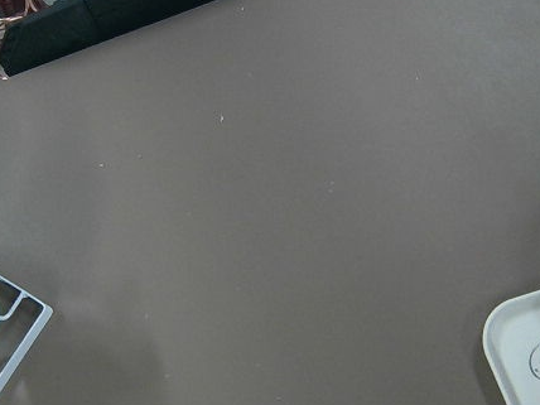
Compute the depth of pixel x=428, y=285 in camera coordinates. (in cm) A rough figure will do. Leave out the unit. 47
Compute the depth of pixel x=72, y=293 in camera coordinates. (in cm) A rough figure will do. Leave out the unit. 50
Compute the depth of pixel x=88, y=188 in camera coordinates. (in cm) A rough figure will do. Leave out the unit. 54
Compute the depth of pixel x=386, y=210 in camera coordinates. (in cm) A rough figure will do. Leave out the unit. 50
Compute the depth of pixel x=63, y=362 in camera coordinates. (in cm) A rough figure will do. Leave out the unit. 47
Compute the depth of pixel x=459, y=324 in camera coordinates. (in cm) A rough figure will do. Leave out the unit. 45
